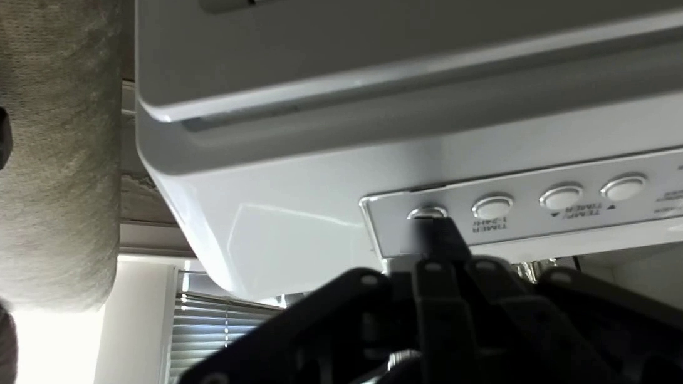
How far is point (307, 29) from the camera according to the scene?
145mm

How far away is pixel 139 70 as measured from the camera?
0.495 ft

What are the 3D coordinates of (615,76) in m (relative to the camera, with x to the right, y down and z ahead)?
(0.085, -0.036, 0.140)

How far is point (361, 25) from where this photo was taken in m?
0.141

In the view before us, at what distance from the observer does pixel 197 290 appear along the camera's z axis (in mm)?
1182

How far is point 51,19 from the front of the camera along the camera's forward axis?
0.275 meters

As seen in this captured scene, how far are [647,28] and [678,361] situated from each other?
90mm

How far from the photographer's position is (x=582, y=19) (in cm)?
12.9

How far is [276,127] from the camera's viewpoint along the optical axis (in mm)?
159

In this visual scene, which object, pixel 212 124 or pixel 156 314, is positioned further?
pixel 156 314

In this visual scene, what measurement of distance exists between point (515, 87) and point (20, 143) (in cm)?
36.1

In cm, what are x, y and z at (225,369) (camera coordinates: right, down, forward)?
(-2.3, 3.4, 9.0)

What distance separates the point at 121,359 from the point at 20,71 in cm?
89.6

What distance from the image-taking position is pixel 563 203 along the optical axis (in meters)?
0.174

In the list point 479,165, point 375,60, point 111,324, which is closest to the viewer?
point 375,60

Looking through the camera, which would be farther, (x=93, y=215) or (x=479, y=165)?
(x=93, y=215)

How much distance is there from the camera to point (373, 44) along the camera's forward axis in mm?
139

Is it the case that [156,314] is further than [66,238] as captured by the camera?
Yes

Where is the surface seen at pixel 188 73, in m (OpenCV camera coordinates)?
(-0.049, -0.038, 0.148)

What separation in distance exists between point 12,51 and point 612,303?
1.071 ft

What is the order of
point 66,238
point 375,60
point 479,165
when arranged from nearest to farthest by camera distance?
1. point 375,60
2. point 479,165
3. point 66,238

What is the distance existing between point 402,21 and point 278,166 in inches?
2.45

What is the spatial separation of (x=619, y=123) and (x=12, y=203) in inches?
18.71
